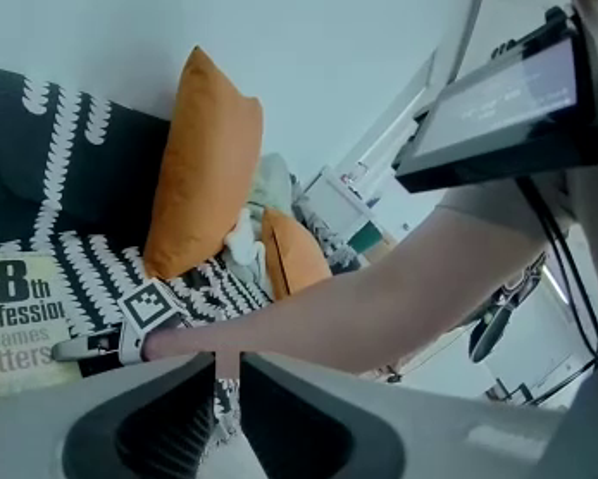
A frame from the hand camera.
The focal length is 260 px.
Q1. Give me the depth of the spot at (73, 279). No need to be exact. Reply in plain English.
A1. The camera is 38 cm from the spot at (73, 279).

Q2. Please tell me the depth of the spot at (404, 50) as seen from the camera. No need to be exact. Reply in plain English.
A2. Estimated at 138 cm.

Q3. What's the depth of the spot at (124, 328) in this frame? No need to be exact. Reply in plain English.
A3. About 27 cm.

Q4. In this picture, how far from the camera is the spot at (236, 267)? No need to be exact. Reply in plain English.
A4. About 80 cm from the camera.

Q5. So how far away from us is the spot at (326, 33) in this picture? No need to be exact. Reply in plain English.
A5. Roughly 79 cm.

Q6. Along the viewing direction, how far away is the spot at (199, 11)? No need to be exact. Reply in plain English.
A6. Approximately 42 cm.

